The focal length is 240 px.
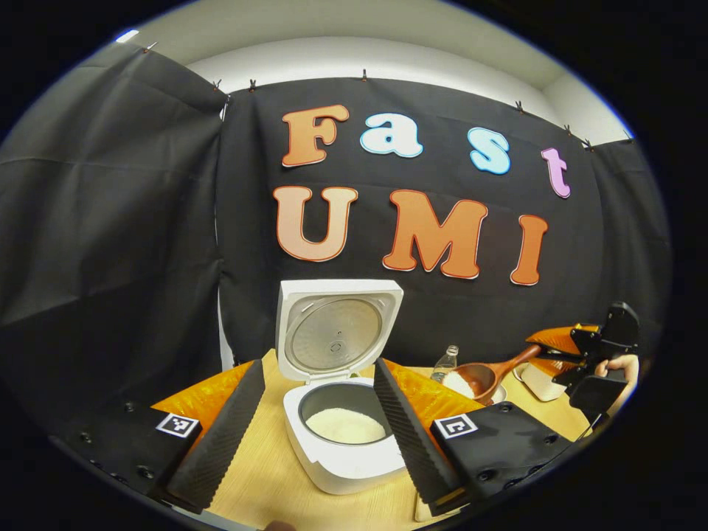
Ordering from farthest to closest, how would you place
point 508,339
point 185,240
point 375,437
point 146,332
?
point 508,339 → point 185,240 → point 146,332 → point 375,437

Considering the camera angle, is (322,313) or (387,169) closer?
(322,313)

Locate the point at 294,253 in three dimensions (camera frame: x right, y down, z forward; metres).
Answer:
(-0.214, -0.051, 0.834)

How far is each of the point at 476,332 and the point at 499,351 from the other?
0.591 ft

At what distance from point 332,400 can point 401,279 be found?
0.504 metres

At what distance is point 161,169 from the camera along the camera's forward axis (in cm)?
51.5

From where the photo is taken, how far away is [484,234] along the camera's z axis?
2.472ft

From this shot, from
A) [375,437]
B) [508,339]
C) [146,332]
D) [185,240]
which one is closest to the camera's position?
[375,437]

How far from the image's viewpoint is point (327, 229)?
80.3 cm

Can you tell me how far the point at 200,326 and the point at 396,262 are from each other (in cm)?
78.9

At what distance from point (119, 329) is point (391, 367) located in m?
0.739

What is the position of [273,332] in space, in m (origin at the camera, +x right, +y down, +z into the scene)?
(-0.343, 0.338, 0.949)

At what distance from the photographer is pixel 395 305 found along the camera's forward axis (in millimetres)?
430

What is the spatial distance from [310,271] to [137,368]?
28.94 inches

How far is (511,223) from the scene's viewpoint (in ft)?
2.421

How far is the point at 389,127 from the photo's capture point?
2.421ft

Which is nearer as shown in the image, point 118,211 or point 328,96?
point 118,211

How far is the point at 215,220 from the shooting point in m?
0.826

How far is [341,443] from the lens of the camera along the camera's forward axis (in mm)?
261

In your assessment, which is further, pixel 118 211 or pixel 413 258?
pixel 413 258

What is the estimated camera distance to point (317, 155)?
2.525 ft

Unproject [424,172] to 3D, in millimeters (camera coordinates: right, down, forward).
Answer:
(258, -364, 748)

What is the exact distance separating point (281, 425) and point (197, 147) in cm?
107.4
